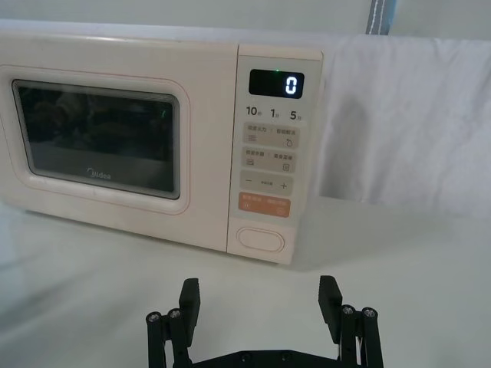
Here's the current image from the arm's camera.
A ruler laid along the button would read about 2.2 in.
The actual distance between the button located at (260, 239) and the microwave door located at (114, 61) is close to 10.1 in.
The distance from the camera to the button comes out to 14.2 in.
